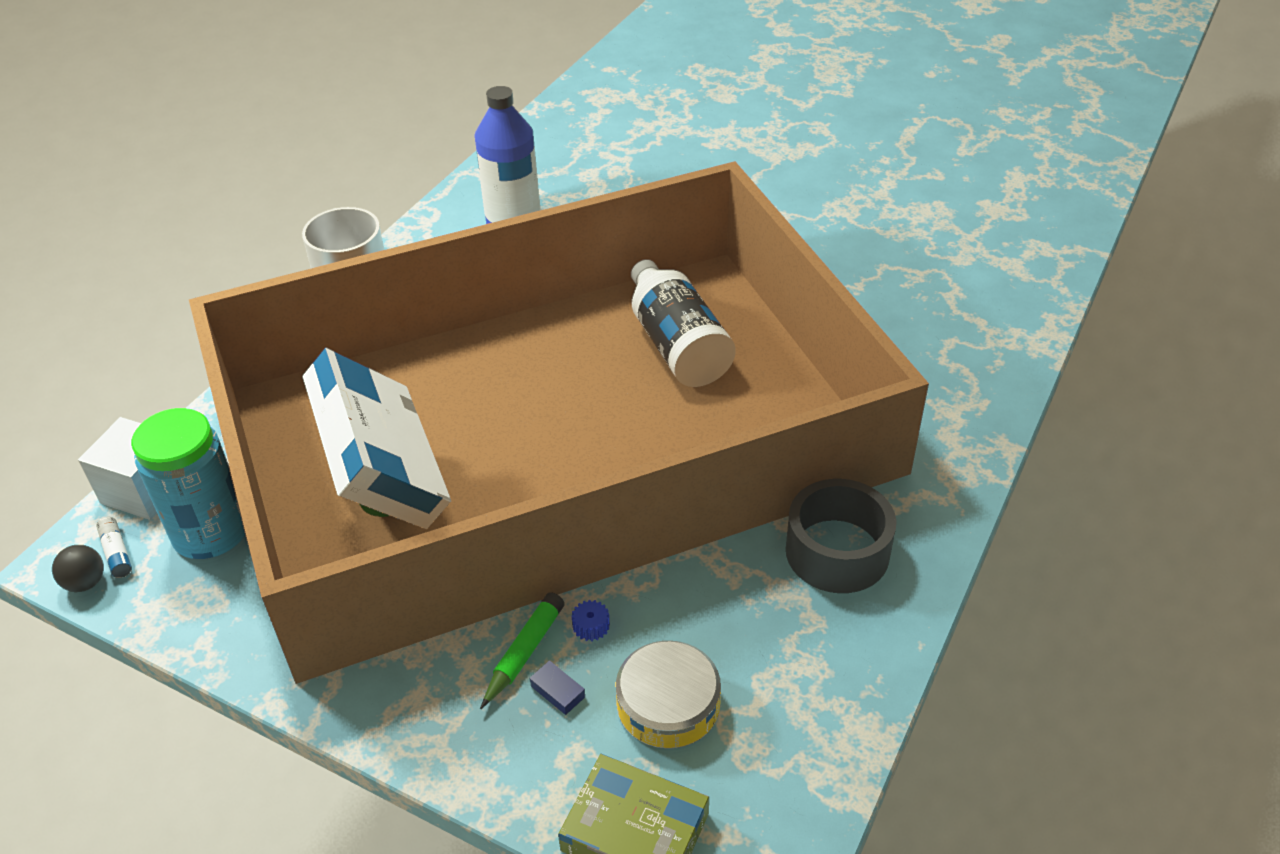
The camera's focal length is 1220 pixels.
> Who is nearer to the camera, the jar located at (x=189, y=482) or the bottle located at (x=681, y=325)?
The jar.
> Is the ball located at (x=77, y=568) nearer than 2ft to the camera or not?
Nope.
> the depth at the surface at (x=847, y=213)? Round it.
Roughly 5ft.
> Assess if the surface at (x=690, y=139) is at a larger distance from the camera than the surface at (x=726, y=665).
Yep.
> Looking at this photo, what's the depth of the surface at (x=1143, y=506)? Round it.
Roughly 7ft.
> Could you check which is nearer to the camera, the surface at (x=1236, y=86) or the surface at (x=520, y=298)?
The surface at (x=520, y=298).
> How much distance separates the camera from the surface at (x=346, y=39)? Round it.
Roughly 11ft.
